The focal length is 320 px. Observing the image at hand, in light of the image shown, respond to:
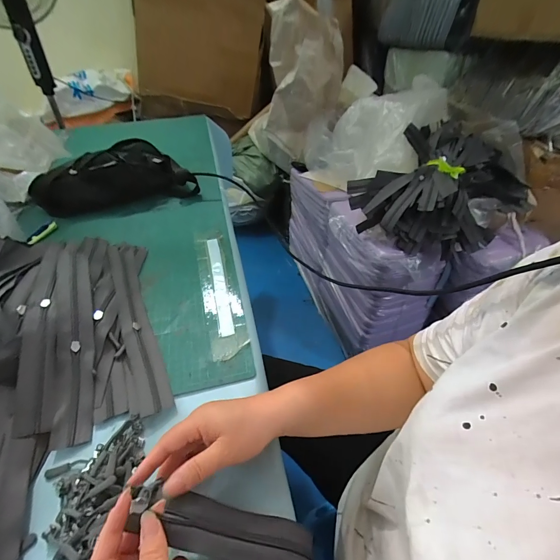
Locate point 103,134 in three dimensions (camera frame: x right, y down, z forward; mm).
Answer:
(-593, -491, 1069)

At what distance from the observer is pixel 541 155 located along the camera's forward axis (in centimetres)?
92.3

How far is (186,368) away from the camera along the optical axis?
41.8 centimetres

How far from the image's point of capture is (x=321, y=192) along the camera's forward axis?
1201 mm

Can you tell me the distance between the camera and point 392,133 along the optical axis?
3.038ft

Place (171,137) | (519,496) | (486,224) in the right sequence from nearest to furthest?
(519,496) < (486,224) < (171,137)

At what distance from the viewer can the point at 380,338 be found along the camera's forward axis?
1053 millimetres

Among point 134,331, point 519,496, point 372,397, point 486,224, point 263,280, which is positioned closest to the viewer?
point 519,496

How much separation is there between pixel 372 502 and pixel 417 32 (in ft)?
5.264

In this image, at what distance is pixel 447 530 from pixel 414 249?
80.3 centimetres

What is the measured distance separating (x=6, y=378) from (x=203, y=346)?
0.220 m

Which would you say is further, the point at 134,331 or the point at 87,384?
the point at 134,331

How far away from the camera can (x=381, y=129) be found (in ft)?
3.104

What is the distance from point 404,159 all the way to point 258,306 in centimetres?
80.1

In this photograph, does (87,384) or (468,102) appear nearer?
(87,384)

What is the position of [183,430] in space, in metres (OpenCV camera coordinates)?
(-0.091, 0.141, 0.297)

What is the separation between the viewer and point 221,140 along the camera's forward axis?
3.736ft

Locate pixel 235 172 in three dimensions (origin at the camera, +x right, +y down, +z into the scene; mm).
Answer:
(-220, -528, 1562)

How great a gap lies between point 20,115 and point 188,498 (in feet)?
2.273

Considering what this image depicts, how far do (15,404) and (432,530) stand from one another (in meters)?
0.421

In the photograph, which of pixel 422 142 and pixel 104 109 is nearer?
pixel 422 142

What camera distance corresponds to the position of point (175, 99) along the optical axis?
1.508m

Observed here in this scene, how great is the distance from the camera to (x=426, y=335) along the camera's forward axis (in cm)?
36.7
